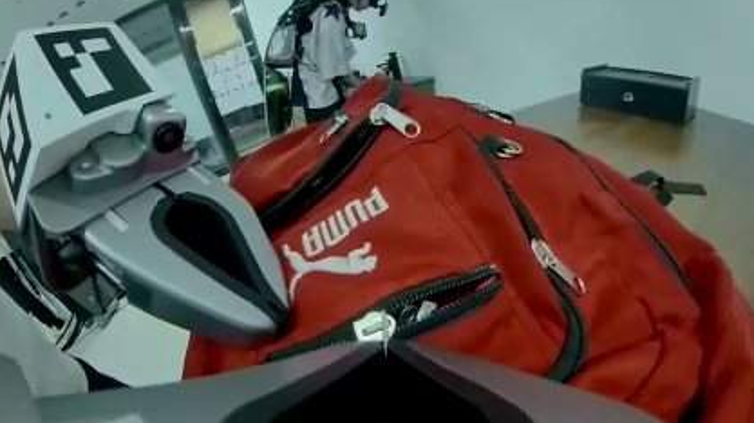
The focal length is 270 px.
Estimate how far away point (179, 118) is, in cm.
12.3
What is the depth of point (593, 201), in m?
0.165
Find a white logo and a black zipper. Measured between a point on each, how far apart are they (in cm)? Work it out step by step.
White logo: pixel (342, 221), depth ≈ 17.0 cm
Black zipper: pixel (398, 302), depth ≈ 13.1 cm
Gap in the image plane ≈ 5.2 cm
Depth gap = 17.0 - 13.1 = 3.9 cm
Distance = sqrt(gap in the image plane^2 + depth gap^2) = sqrt(5.2^2 + 3.9^2) = 6.5 cm
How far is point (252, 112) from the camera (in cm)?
375.0
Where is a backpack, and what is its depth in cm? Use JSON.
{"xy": [447, 225], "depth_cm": 15.4}
